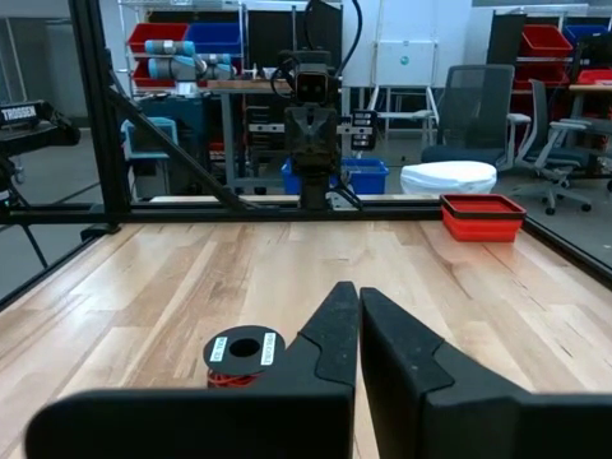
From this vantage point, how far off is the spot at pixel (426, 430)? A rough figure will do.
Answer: 6 cm
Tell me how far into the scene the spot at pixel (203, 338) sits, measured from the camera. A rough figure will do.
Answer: 42 cm
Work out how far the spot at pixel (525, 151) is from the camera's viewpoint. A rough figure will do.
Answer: 316 cm
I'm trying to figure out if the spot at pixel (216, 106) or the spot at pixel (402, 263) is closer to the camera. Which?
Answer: the spot at pixel (402, 263)
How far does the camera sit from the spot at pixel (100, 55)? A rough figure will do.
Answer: 67 cm
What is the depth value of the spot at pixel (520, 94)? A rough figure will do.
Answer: 355 cm
